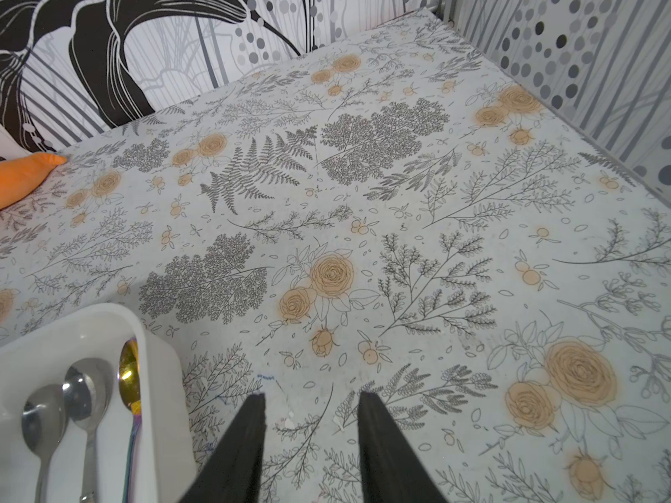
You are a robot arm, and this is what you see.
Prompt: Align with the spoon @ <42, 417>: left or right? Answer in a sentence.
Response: To center on the spoon @ <42, 417>, the arm must translate left.

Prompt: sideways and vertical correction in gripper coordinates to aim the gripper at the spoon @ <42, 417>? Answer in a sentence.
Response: The gripper should go 8 in to the left and 5 in down.

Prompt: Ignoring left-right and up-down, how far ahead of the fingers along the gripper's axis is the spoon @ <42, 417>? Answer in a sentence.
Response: The forward offset of the spoon @ <42, 417> from the gripper's fingertips along the gripper's axis is 3 in.

